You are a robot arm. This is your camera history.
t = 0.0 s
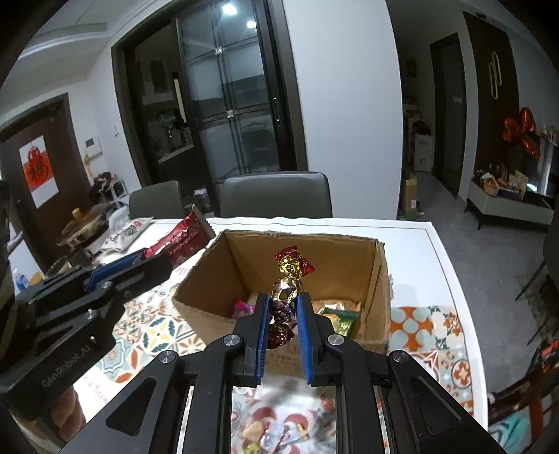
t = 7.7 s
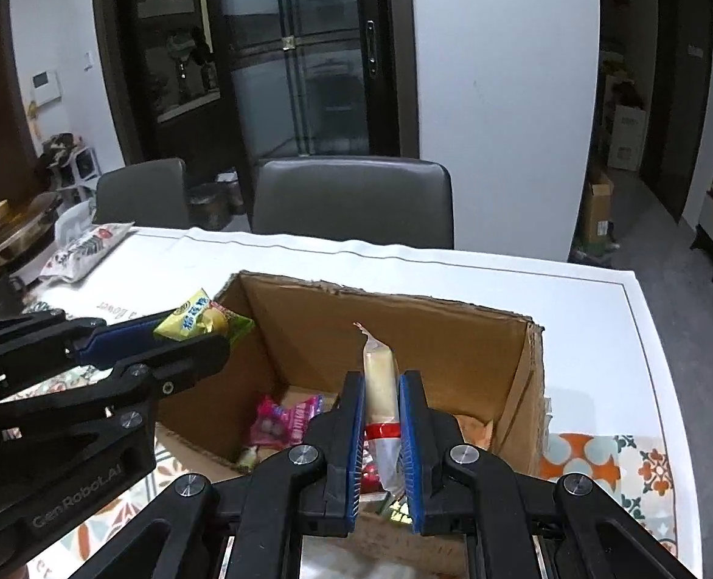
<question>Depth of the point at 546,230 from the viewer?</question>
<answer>125.3 cm</answer>
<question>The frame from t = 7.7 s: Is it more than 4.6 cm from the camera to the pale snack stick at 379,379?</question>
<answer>Yep</answer>
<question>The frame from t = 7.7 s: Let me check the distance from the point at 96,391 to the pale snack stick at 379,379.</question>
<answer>9.1 cm</answer>
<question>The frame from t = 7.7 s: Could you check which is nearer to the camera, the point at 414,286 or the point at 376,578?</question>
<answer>The point at 376,578</answer>
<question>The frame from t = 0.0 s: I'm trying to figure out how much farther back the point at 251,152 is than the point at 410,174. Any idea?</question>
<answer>21.1 cm</answer>
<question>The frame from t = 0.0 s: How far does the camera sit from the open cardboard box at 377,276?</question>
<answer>24.6 cm</answer>
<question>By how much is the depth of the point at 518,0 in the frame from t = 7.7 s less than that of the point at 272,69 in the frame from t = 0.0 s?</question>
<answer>21.6 cm</answer>
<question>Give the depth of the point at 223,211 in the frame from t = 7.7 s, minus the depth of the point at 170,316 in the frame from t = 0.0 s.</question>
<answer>190.4 cm</answer>
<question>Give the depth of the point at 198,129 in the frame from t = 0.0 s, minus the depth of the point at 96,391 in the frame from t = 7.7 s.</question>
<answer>128.4 cm</answer>
